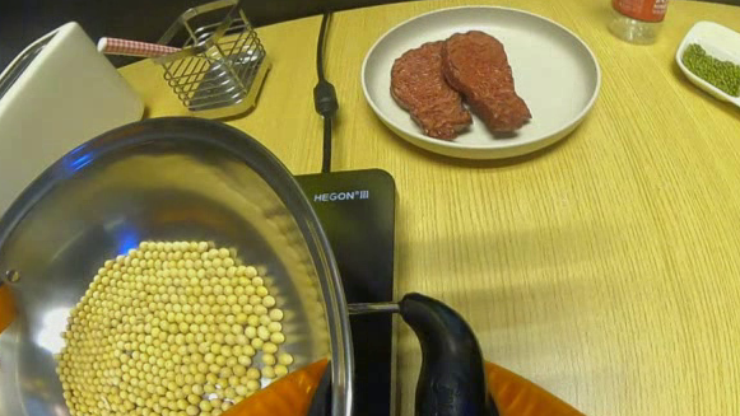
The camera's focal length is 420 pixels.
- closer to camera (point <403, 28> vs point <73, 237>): point <73, 237>
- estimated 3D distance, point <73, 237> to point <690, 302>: 16.5 inches
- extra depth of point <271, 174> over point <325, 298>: 1.3 inches
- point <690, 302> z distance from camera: 8.1 inches
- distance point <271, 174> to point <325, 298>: 2.6 inches
